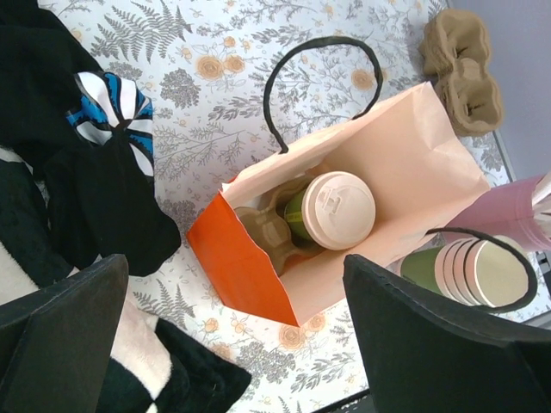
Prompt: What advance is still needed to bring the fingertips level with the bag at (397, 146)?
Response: 20.7 centimetres

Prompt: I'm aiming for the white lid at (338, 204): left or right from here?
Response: right

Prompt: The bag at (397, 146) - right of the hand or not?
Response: yes

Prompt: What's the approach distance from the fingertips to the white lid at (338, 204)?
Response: 19.2 centimetres

